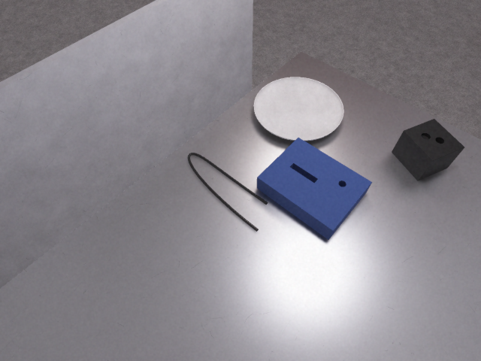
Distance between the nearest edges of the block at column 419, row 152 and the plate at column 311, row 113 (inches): 5.3
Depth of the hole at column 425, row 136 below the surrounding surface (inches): 0.3
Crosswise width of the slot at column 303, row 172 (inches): 0.5
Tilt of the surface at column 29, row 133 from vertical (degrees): 0
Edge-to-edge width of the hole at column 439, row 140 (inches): 0.7
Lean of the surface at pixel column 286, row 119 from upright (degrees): 90
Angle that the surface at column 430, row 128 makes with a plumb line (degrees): 90
